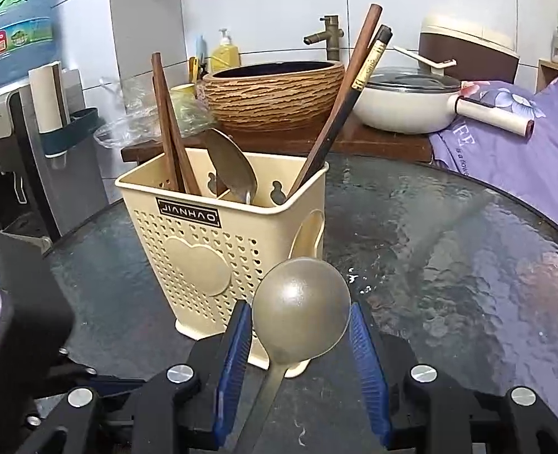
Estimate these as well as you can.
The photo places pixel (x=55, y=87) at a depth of 65.1 cm.
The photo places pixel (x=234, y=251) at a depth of 19.8 cm.
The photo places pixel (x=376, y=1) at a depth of 89.6 cm.
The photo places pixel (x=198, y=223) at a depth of 20.1 cm.
